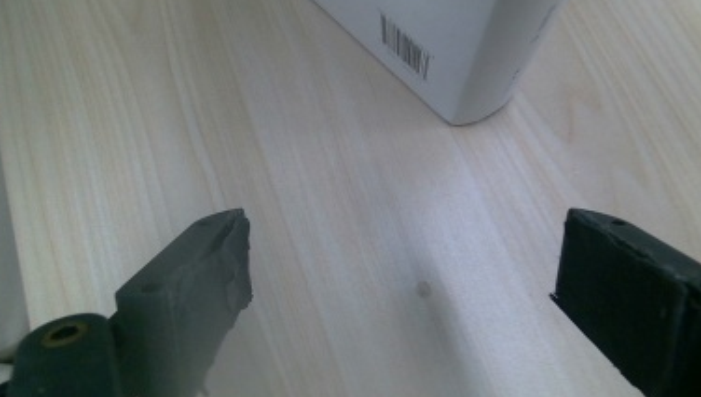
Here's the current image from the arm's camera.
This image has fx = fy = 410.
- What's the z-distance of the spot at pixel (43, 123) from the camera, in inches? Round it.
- 7 inches or so.
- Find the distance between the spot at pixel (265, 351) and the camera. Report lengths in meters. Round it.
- Close to 0.16 meters.
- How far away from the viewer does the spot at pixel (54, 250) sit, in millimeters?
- It's roughly 172 millimeters from the lens.
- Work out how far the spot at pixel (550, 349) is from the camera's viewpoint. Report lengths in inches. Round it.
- Roughly 6 inches from the viewpoint.
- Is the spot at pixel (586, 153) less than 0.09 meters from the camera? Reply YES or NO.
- NO
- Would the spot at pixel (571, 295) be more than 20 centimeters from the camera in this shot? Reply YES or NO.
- NO
